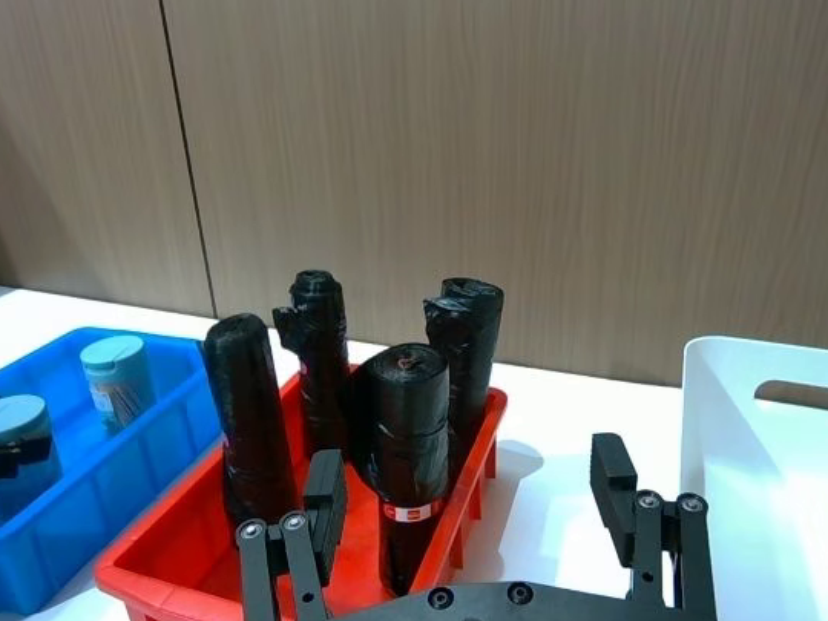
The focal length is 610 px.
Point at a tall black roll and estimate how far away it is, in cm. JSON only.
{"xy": [258, 477], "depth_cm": 39.0}
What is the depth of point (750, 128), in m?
0.509
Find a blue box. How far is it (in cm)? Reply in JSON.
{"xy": [22, 560], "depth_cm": 35.5}
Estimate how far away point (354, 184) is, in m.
0.643
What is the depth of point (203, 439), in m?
0.518
